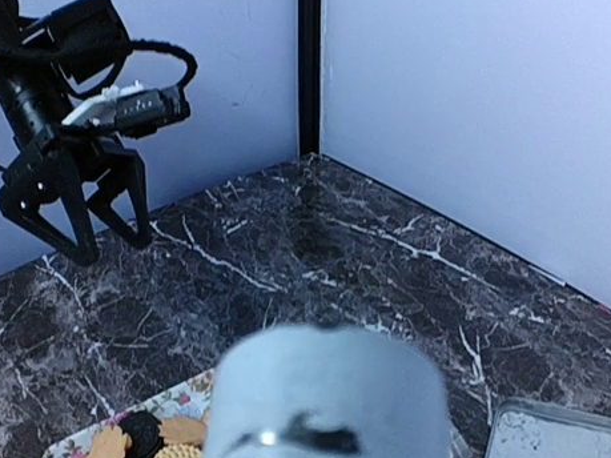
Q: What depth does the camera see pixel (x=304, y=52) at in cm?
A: 79.3
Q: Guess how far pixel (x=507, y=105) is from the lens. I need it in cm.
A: 54.4
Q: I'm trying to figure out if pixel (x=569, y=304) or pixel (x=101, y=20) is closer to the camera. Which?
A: pixel (x=101, y=20)
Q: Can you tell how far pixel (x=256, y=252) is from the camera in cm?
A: 59.4
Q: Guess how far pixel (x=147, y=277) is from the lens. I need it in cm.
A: 55.0
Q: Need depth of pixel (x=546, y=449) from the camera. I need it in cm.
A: 33.1
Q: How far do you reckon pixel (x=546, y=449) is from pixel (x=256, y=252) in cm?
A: 41.5
